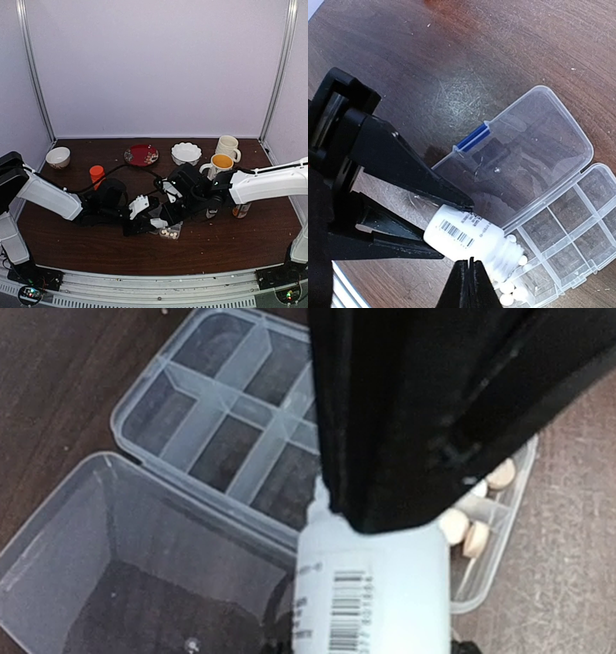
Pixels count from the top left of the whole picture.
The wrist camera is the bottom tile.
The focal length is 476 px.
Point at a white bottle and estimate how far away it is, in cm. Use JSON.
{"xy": [367, 625], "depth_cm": 7.7}
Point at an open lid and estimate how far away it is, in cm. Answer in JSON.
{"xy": [57, 582], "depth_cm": 13.0}
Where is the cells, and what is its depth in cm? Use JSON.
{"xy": [203, 427], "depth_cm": 15.7}
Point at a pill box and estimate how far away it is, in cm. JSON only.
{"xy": [232, 413], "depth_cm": 15.9}
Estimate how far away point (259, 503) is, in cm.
14.7
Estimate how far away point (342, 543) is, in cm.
8.7
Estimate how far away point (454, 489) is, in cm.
6.3
